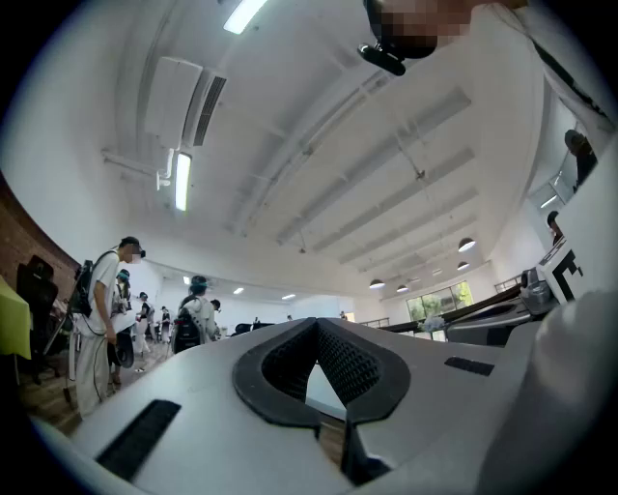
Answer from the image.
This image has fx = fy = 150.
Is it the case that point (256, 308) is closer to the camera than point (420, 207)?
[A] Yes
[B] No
B

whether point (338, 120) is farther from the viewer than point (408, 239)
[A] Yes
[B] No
B

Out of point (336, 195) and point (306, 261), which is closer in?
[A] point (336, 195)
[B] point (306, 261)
A

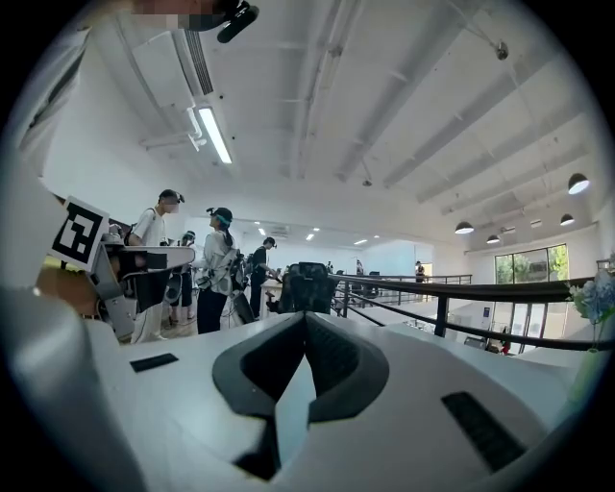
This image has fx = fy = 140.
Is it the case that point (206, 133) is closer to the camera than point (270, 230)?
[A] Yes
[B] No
A

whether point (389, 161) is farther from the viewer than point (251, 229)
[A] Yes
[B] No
B

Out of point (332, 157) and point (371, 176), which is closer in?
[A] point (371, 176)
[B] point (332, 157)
B

